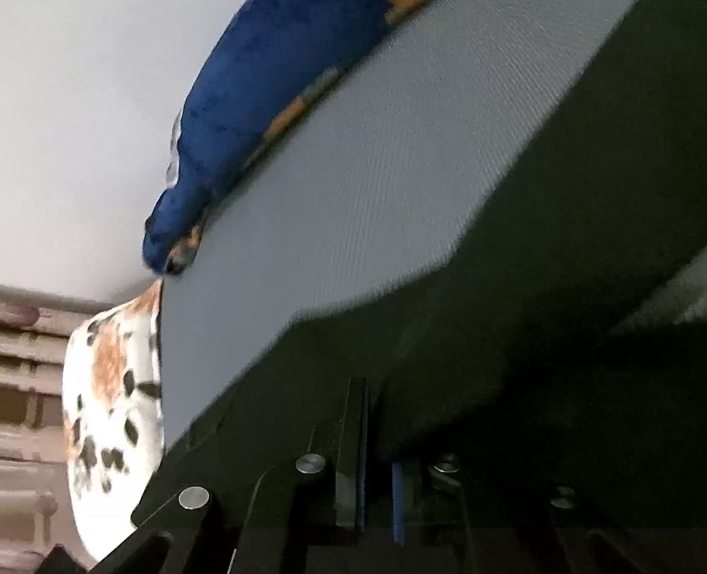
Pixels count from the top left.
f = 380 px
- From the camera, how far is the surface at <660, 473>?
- I'd say 7.7 cm.
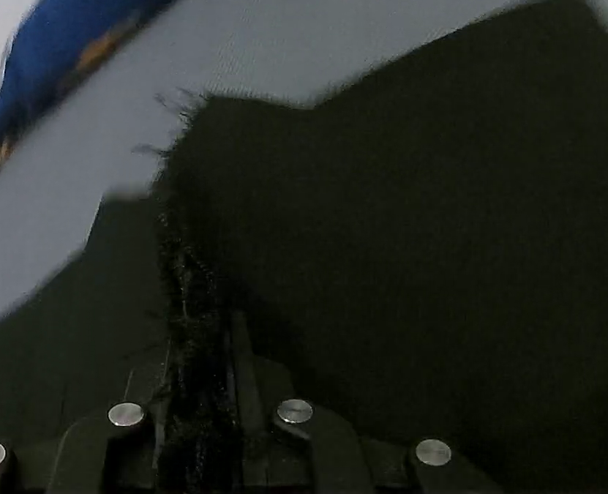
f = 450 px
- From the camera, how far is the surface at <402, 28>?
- I'd say 23.3 cm.
